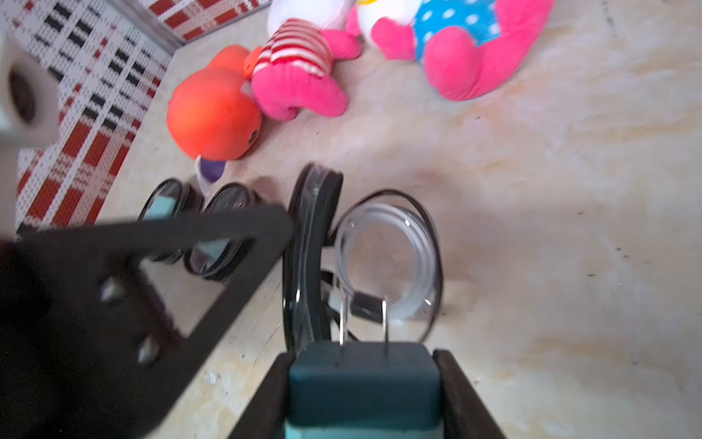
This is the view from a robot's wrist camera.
Checking pixel column 329, row 400 against pixel column 342, row 33, the farther from the camera turns out to be pixel column 342, row 33.
The real-world distance between pixel column 375, row 355 and pixel column 624, row 355 is approximately 7.0 inches.
Subtracting the depth of pixel column 375, row 355 from that of pixel column 252, row 149 gives 12.8 inches.
Between pixel column 624, row 355 and pixel column 129, row 157, the one that comes first in depth is pixel column 624, row 355.
As the crow flies, pixel column 329, row 400 to pixel column 129, row 157 is 27.3 inches.
In the real scene, pixel column 541, row 15 and pixel column 342, row 33 are separated by 8.4 inches, point to point.
The estimated depth of pixel column 541, row 15 from the camera is 8.5 inches.
